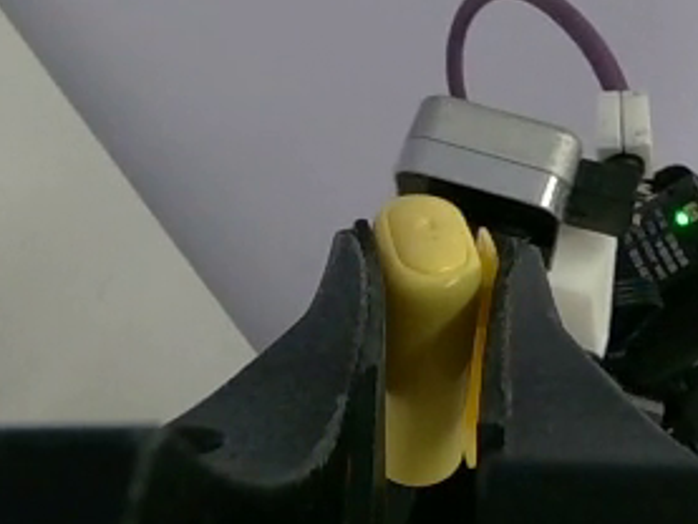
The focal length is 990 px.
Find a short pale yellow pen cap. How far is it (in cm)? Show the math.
Location: (419, 230)
Edge pixels: (424, 198), (439, 480)
Size in pixels = sqrt((439 - 424)^2 + (480 - 198)^2) = 282 px
Physical size ≈ 4.2 cm
Depth = focal length * physical size / size in pixels = 990 * 4.2 / 282 = 14.7 cm
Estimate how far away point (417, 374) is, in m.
0.135
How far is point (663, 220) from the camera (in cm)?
33.0
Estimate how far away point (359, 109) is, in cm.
85.4
